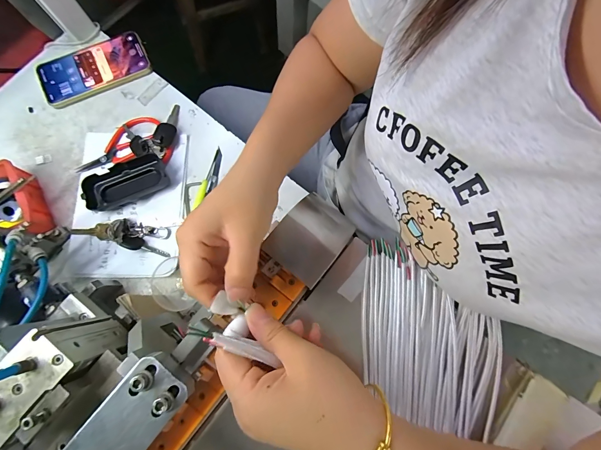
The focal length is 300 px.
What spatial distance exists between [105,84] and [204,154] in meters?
0.189

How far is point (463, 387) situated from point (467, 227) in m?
0.174

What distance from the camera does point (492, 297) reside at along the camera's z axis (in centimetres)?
21.2

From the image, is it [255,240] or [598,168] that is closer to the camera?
[598,168]

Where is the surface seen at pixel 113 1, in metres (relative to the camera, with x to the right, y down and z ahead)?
(-0.770, -0.920, 1.227)

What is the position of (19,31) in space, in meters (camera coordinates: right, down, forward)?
(-0.676, -0.465, 0.715)

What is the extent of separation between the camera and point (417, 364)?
0.277 meters

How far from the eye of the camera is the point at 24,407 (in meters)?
0.205

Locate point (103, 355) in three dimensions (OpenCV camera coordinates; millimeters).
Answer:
(-156, 103, 236)

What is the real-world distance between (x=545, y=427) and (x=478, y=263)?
19.5 centimetres

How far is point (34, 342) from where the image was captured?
0.214m

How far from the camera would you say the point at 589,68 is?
0.442 feet

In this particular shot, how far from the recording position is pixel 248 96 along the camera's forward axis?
0.606 m

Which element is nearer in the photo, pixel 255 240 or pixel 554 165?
pixel 554 165

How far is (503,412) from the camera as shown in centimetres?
27.6

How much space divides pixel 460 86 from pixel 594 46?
0.055 metres

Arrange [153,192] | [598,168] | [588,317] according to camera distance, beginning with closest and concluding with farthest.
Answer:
[598,168], [588,317], [153,192]

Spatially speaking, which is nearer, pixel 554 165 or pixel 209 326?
pixel 554 165

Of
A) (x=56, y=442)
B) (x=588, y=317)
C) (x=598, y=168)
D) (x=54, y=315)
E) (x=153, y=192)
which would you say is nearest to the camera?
(x=598, y=168)

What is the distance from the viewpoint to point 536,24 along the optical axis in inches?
5.55

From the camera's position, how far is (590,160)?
5.63 inches

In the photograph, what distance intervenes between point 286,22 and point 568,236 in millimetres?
1065

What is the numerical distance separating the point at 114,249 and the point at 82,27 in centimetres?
36.2
